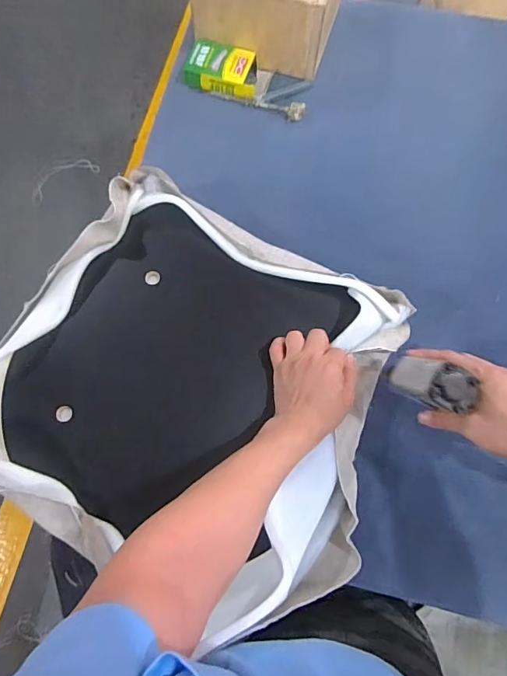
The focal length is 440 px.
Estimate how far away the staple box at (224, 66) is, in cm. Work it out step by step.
Endpoints: (185, 62), (257, 78)
True span: about 13.0 cm
Apparent span = sqrt((257 - 185)^2 + (78 - 62)^2) = 74 px
Depth = focal length * true span / apparent span = 440 * 13.0 / 74 = 77.3 cm
